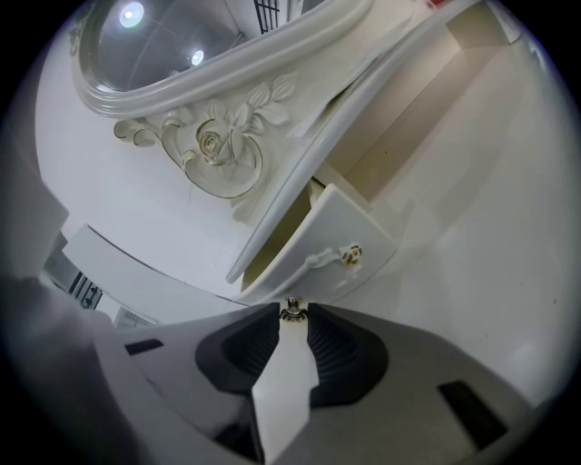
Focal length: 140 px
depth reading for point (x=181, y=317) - 21in
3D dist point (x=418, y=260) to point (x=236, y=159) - 9in
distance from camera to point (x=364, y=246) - 4in
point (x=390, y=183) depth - 5in
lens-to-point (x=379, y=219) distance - 5in
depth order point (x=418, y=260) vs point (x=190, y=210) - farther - point (x=190, y=210)
